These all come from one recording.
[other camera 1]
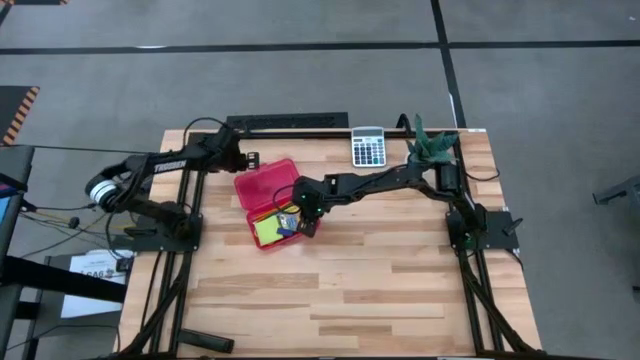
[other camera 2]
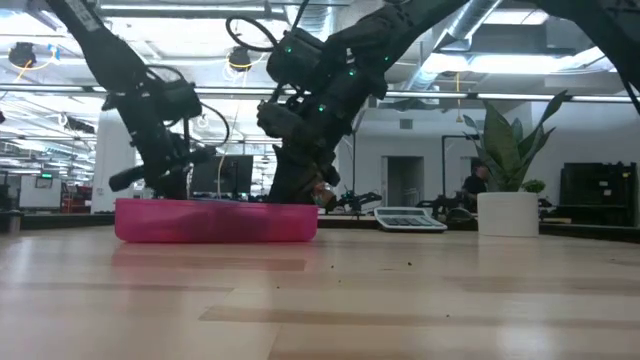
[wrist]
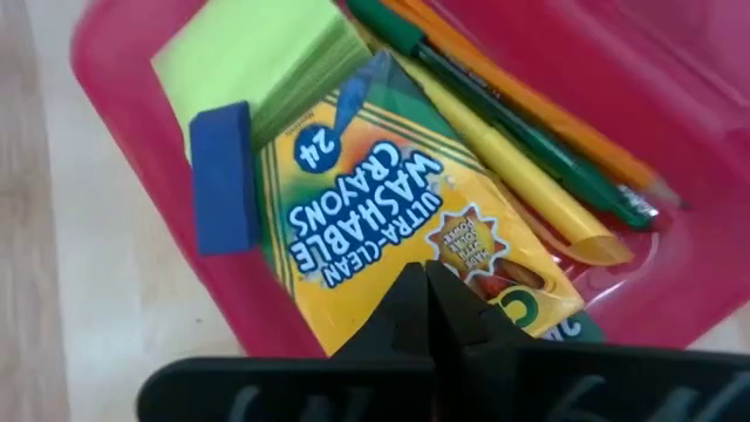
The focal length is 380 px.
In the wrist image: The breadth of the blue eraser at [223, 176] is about 0.021 m.
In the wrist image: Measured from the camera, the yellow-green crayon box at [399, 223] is 0.121 m away.
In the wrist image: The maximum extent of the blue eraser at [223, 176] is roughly 0.051 m.
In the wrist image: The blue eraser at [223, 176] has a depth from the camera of 0.126 m.
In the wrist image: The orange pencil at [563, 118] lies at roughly 0.135 m from the camera.
